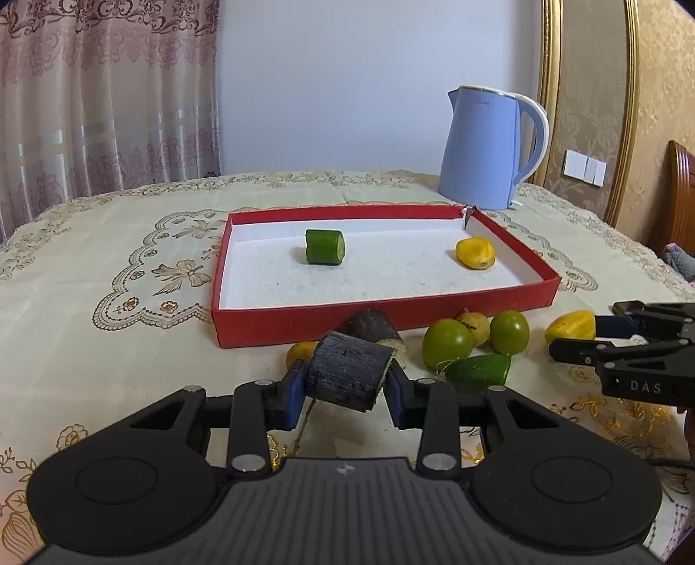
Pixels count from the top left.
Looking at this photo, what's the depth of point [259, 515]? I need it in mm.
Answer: Approx. 46 mm
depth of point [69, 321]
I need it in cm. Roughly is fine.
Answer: Approx. 22 cm
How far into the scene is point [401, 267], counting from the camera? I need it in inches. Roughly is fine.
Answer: Approx. 13 in
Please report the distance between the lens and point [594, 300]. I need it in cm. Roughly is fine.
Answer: Approx. 30 cm
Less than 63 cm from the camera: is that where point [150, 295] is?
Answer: Yes
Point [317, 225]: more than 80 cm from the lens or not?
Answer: No
